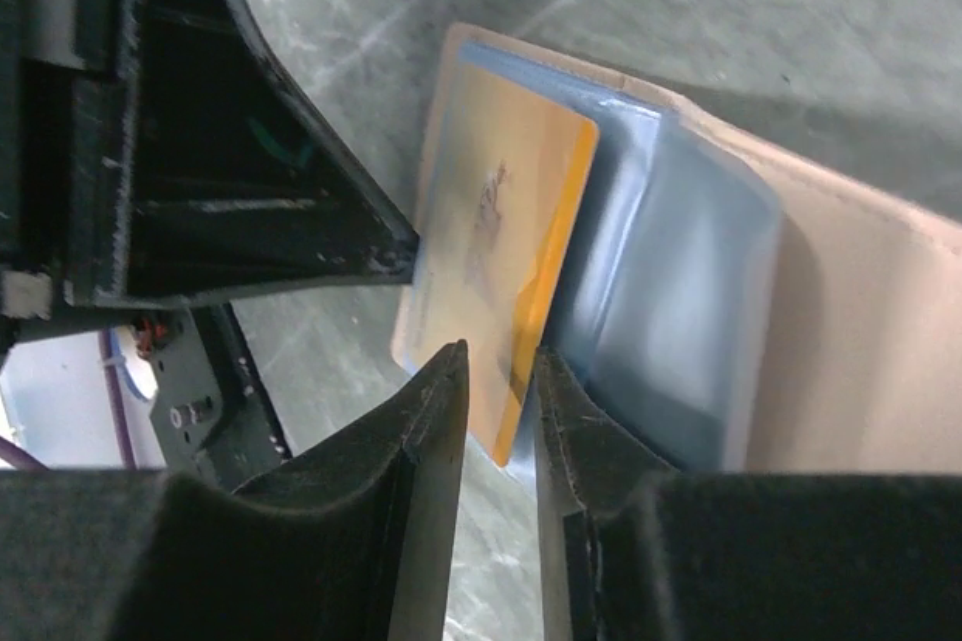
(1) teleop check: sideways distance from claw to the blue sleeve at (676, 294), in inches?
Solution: right by 1.4 in
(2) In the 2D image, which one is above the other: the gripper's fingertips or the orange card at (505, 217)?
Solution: the orange card at (505, 217)
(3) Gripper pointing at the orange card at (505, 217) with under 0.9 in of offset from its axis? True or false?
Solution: true
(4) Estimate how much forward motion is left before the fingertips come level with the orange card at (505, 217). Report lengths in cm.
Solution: 3.4 cm
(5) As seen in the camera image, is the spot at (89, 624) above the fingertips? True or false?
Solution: false
